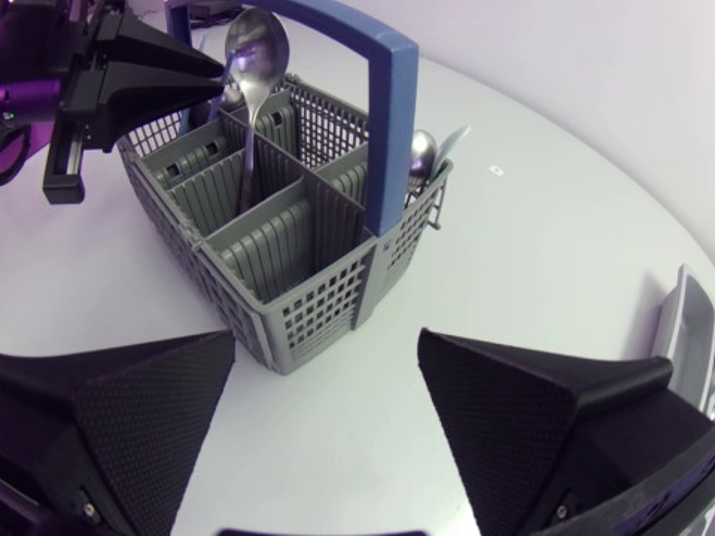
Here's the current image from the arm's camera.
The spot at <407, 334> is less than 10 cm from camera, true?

no

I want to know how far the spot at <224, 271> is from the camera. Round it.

about 15 cm

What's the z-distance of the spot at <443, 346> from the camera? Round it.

about 9 cm

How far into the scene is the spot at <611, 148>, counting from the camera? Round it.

about 47 cm

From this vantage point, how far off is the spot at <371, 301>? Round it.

about 23 cm

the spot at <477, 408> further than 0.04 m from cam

yes

